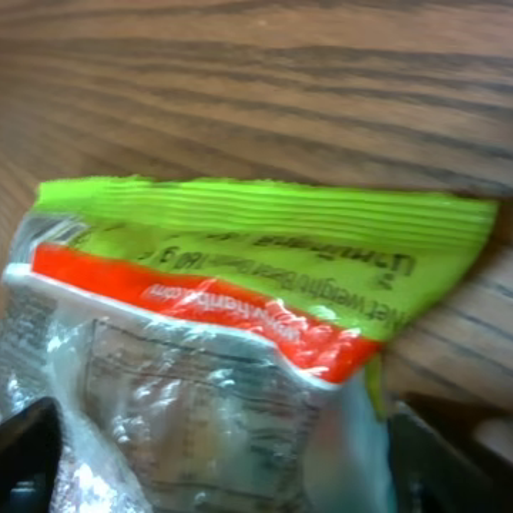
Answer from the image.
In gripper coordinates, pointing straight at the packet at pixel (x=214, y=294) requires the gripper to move up.
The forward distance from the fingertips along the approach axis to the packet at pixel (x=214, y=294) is 0.012 m.
